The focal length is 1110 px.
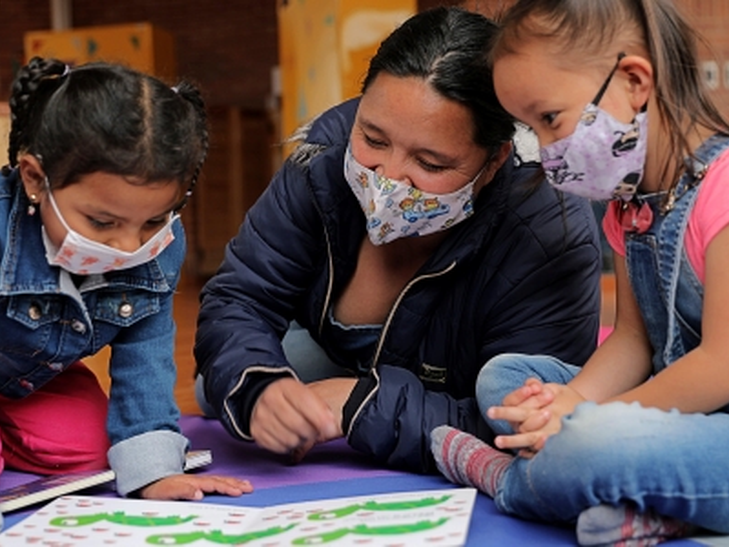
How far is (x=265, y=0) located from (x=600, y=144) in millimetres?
6950

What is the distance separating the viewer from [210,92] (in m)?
7.87

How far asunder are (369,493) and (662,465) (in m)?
0.41

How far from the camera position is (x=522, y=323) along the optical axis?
1561mm

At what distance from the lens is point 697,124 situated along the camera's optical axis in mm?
1246

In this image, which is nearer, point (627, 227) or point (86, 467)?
point (627, 227)

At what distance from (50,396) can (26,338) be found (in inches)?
10.7

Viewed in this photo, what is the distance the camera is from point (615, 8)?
122 cm

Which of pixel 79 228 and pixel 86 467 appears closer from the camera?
pixel 79 228

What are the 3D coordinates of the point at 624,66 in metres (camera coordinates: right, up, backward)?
(0.28, 0.22, -1.21)

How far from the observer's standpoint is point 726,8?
5473 millimetres

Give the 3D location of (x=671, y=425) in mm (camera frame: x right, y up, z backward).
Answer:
(303, -150, -1109)

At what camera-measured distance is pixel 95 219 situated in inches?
49.7

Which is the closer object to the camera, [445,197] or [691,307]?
[691,307]

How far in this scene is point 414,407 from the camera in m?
1.47

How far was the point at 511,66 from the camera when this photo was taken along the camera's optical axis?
1.24m

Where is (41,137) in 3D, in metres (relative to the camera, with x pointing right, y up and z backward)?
(-0.37, 0.16, -1.26)

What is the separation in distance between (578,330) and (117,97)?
28.4 inches

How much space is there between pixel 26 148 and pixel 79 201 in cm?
11

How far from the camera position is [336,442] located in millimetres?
1727

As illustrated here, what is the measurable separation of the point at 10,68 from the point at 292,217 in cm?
693
